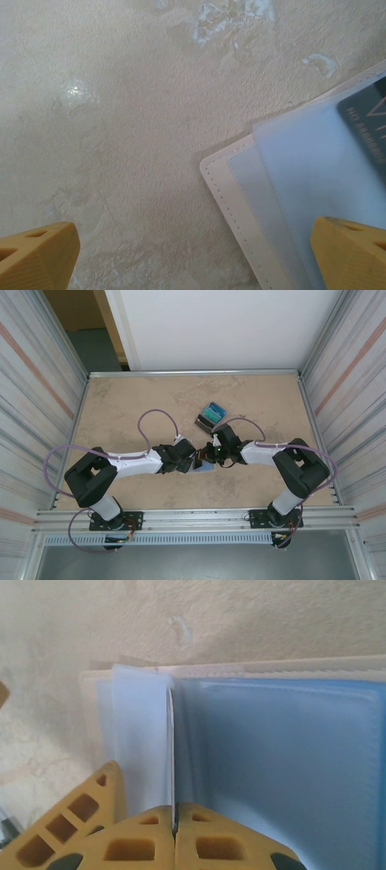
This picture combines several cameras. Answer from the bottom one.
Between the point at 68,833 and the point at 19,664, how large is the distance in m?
0.190

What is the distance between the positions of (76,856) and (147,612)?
96 millimetres

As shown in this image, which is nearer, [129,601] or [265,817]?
[265,817]

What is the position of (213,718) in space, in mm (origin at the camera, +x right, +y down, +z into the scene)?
(8, -2, 111)

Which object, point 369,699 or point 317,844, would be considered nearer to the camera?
point 369,699

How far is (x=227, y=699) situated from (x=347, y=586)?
4.7 centimetres

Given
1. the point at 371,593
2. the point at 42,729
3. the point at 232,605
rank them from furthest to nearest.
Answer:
the point at 42,729, the point at 232,605, the point at 371,593

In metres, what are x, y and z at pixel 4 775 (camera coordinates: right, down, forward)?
(-0.258, 0.070, 0.397)

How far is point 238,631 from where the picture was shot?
0.315 ft

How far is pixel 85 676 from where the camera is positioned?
0.564 feet

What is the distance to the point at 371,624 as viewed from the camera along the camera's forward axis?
7.2cm

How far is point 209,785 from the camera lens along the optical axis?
121 millimetres

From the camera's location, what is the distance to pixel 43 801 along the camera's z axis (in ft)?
0.969

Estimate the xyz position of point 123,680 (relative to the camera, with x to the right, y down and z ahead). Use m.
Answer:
(-0.034, -0.022, 0.145)

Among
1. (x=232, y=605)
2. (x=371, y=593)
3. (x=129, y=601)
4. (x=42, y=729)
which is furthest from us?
(x=42, y=729)

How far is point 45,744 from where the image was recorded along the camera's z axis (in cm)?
25.0

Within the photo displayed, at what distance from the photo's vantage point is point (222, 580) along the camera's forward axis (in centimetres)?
9.5

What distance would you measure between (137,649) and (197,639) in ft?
0.121

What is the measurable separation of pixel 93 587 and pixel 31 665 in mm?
117

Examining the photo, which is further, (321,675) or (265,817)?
(265,817)

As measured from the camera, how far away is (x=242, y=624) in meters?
0.095

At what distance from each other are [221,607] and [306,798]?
6.6 cm

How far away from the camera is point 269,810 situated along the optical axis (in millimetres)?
104
